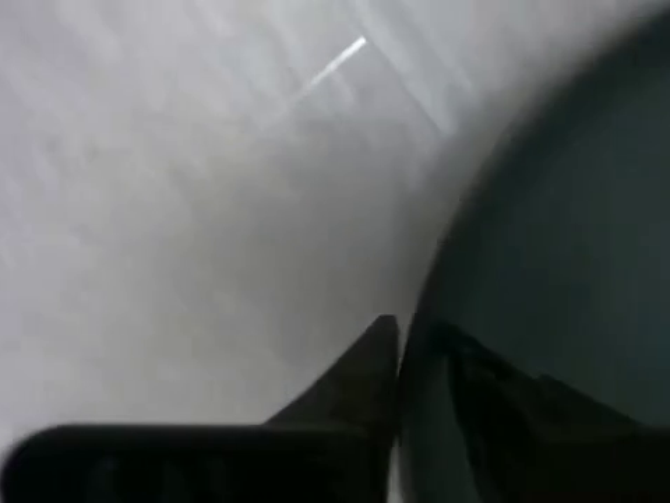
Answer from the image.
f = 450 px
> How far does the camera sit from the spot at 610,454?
4.1 cm
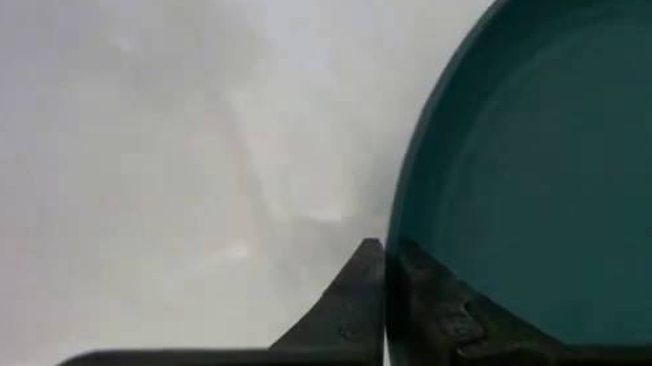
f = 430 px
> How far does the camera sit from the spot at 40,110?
20.7 cm
